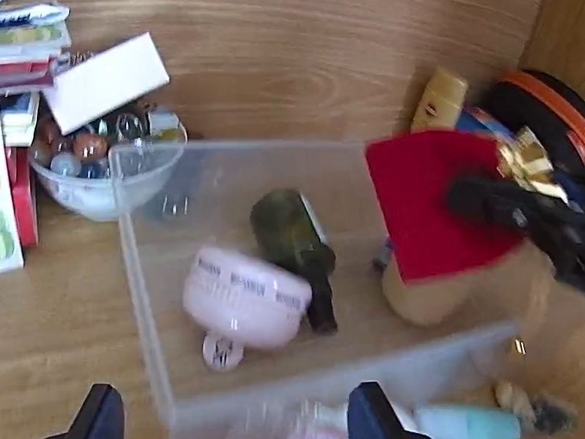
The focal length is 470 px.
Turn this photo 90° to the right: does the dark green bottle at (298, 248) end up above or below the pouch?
above

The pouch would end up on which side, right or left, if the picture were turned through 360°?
right

